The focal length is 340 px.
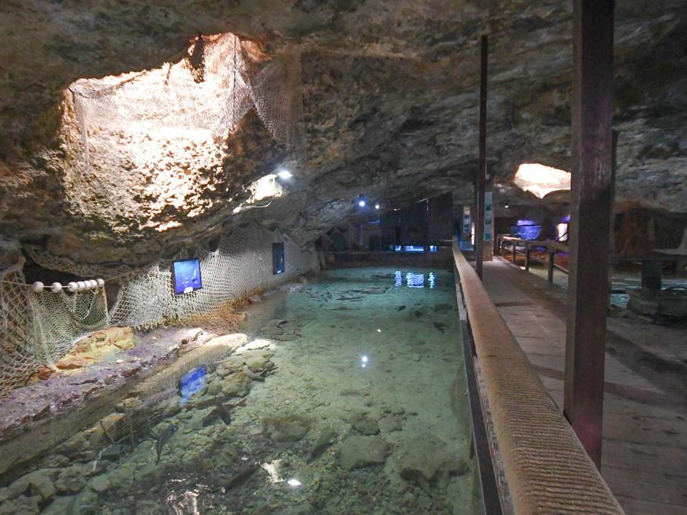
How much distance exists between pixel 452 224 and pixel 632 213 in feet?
24.8

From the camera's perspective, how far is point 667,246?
41.7 feet

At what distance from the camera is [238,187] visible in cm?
604

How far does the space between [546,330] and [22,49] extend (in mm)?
6174

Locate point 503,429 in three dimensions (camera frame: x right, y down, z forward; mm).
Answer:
(567, 615, 1220)

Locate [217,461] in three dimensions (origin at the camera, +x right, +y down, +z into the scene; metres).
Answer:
(-1.30, 2.10, 3.44)

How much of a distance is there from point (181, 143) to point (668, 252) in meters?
9.87

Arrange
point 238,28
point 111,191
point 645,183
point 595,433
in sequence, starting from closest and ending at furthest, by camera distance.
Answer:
point 595,433
point 238,28
point 111,191
point 645,183

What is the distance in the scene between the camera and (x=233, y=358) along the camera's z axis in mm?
5990

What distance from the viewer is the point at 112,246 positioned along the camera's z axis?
557 centimetres

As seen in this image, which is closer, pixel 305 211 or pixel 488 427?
pixel 488 427

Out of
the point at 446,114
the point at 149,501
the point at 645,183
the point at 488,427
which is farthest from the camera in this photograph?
the point at 645,183

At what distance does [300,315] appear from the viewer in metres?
8.91

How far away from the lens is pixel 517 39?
15.1ft

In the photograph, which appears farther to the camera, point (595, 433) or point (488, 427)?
point (488, 427)

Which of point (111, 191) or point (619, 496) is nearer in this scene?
point (619, 496)

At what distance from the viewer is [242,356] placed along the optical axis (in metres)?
6.06

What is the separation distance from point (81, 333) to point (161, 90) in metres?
4.13

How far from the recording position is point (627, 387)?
287 cm

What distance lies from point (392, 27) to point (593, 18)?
3015 millimetres

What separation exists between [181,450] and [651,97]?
8.79 meters

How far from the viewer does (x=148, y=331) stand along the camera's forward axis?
22.0 feet

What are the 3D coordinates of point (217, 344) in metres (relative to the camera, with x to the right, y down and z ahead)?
(-2.48, 1.70, 6.51)
